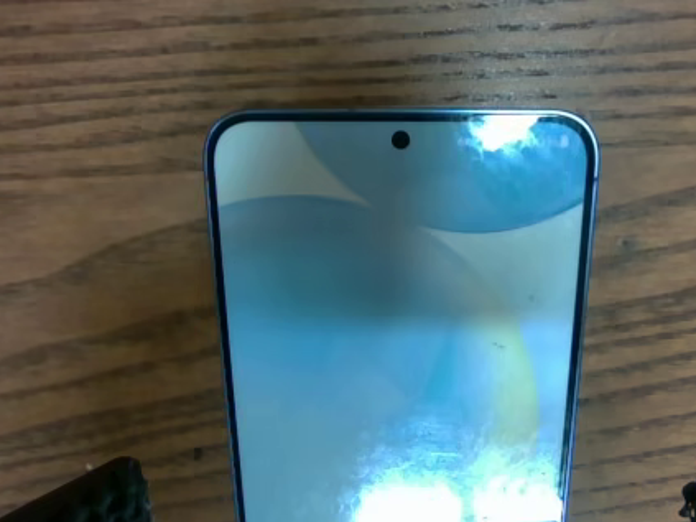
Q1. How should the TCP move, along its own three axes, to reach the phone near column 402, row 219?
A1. right: 0 mm, up: 40 mm, forward: 29 mm

